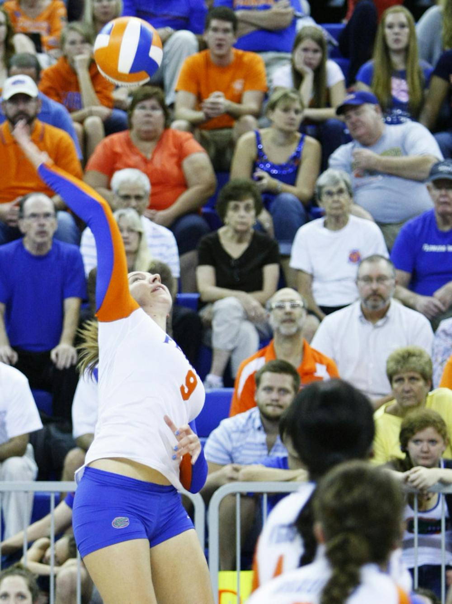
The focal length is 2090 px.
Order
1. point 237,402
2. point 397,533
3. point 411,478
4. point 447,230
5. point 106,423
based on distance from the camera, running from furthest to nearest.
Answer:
1. point 447,230
2. point 237,402
3. point 411,478
4. point 106,423
5. point 397,533

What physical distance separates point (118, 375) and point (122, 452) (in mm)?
352

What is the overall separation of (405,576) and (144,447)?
2903mm

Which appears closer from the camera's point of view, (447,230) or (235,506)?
(235,506)

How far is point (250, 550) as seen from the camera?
1134 centimetres

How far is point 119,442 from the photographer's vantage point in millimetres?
7406

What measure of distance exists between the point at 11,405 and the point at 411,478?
315 cm

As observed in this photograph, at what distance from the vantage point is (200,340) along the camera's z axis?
14.4 metres

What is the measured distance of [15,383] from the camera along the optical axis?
1229 centimetres

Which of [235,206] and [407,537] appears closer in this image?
[407,537]

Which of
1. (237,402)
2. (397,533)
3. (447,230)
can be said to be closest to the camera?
(397,533)

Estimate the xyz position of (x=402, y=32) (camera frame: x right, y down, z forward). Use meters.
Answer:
(1.57, -2.40, 18.59)

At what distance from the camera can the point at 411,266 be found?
15.4 m

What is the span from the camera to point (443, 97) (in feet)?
62.8

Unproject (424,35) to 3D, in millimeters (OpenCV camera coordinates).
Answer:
(2019, -2702, 21219)

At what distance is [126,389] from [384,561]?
335 cm

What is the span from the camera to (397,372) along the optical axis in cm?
1191

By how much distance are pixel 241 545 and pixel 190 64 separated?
8.57m

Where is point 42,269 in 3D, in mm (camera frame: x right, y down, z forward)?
(-1288, -229, 14672)

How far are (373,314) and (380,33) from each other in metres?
5.49

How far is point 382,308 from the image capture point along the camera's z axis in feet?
45.6

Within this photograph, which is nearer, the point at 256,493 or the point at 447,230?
the point at 256,493

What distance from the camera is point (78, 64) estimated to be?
1905cm
